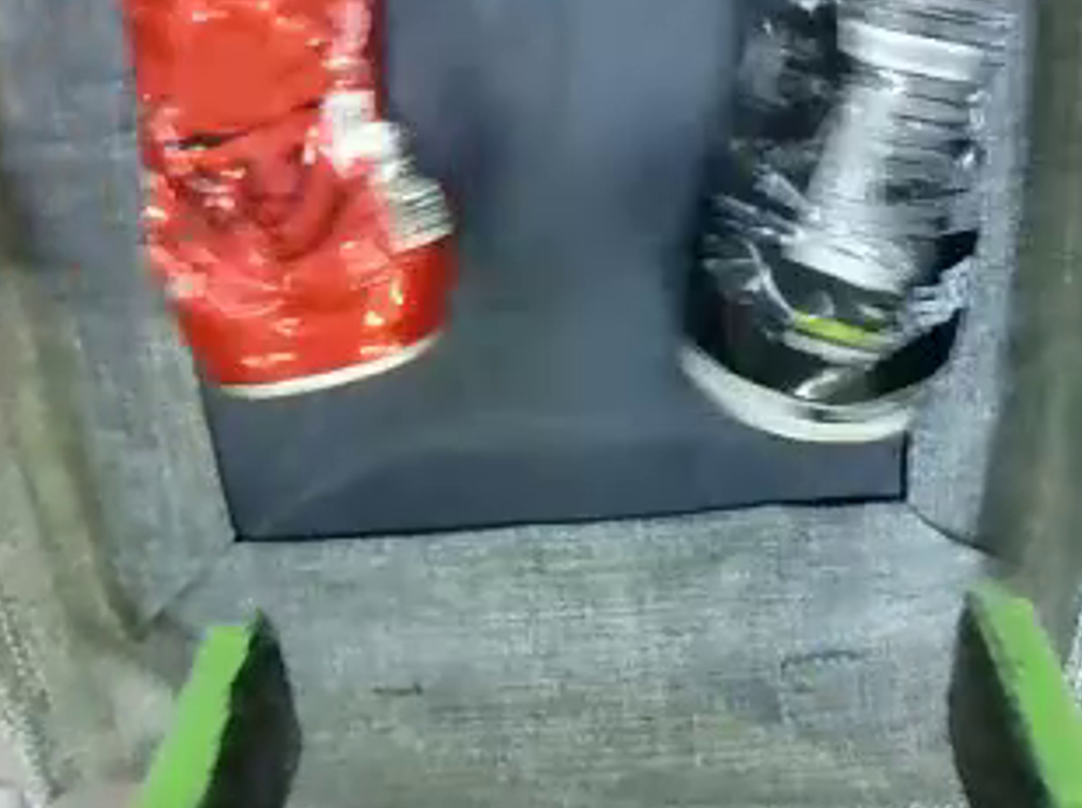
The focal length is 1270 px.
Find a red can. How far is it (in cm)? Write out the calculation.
Pixel: (292, 222)
Edge pixels: (135, 56), (376, 10)
Span in the image = √((376 - 135)² + (56 - 10)²) = 245 px
Physical span ≈ 3.9 cm
Depth = focal length · physical span / span in the image = 1270 · 3.9 / 245 = 20.2 cm
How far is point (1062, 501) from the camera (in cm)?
24.5
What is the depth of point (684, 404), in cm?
27.9
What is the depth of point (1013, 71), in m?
0.246
